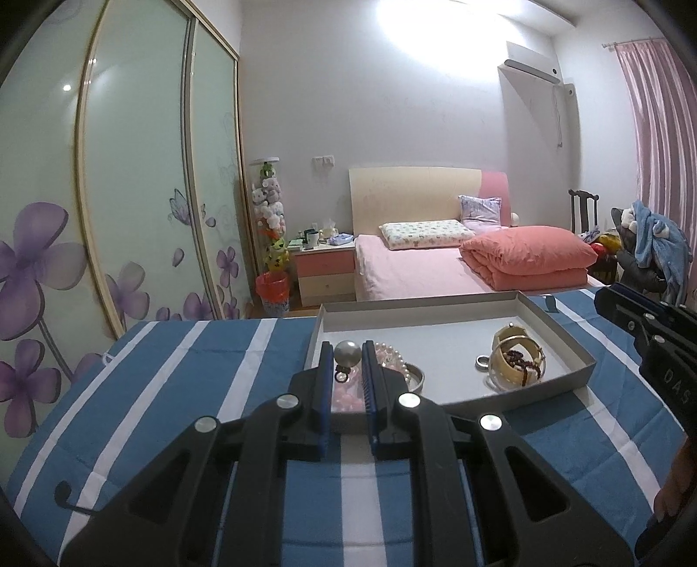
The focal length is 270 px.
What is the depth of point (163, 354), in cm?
33.5
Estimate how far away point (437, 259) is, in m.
1.572
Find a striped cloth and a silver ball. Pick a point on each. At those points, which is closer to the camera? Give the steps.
Striped cloth: pixel (364, 504), depth ≈ 14.7 cm
Silver ball: pixel (347, 353), depth ≈ 12.1 cm
Comparison: 12.1 < 14.7
Closer to the camera: silver ball
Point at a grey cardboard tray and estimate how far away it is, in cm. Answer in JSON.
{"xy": [439, 335], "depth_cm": 35.0}
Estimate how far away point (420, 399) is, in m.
0.077
